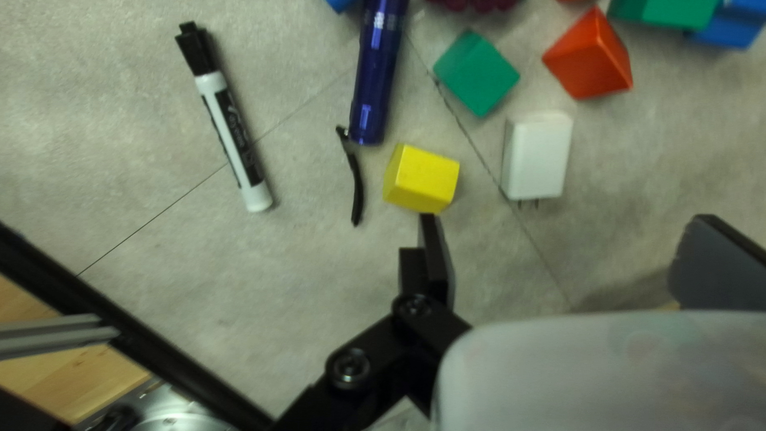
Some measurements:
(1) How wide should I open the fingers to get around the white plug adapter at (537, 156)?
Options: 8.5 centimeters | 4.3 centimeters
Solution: 4.3 centimeters
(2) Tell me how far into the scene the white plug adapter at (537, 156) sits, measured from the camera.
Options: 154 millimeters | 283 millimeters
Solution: 283 millimeters
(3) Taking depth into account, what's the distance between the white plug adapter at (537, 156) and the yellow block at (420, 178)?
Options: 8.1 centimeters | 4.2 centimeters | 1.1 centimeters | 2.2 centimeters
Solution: 8.1 centimeters
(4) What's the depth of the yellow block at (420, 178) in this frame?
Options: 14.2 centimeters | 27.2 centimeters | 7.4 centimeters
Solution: 27.2 centimeters
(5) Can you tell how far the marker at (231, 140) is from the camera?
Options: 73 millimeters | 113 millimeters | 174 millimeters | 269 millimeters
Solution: 269 millimeters
